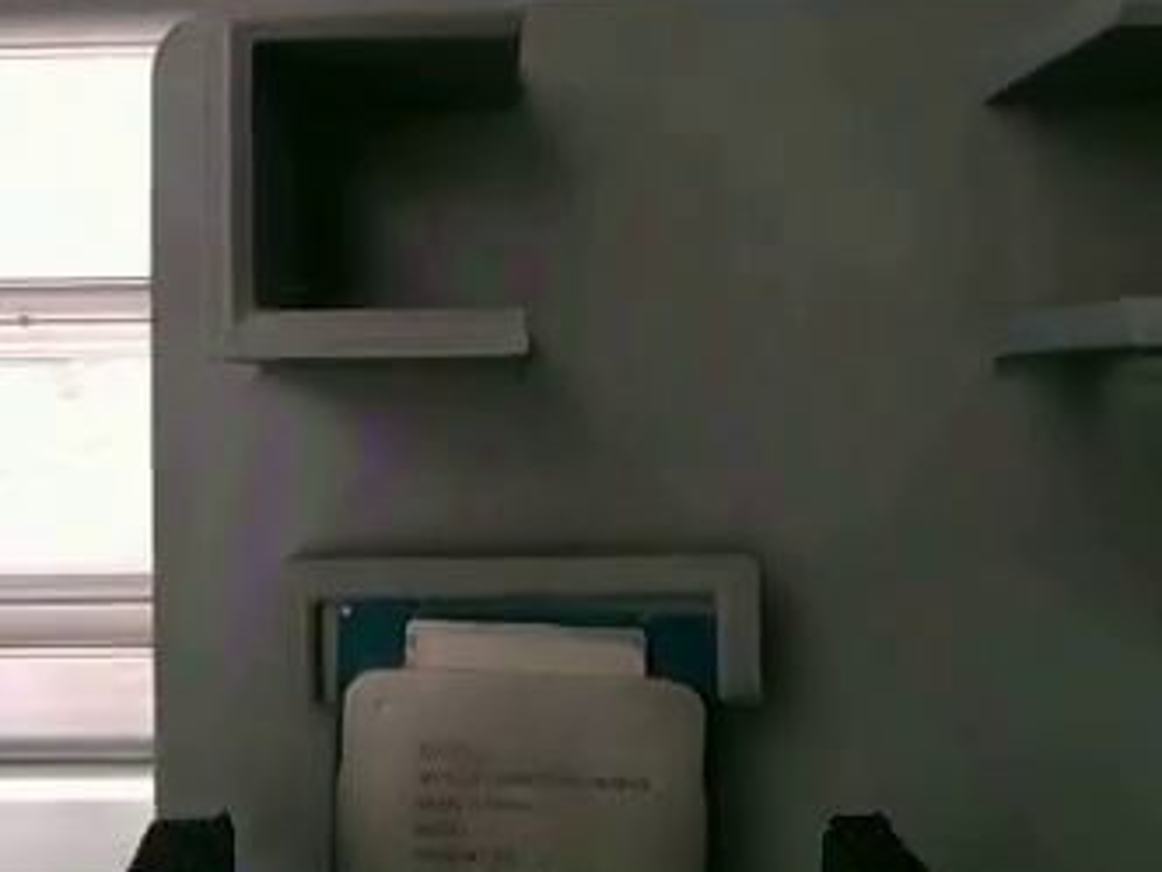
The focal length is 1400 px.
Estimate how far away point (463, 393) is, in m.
0.180
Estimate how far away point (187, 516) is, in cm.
17.9
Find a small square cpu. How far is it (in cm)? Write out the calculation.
Location: (523, 824)
Edge pixels: (338, 825), (706, 836)
Size in the image = √((706 - 338)² + (836 - 825)²) = 368 px
Real size ≈ 4.3 cm
Distance = focal length × real size / size in the image = 1400 × 4.3 / 368 = 16.4 cm
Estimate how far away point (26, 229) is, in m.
0.189
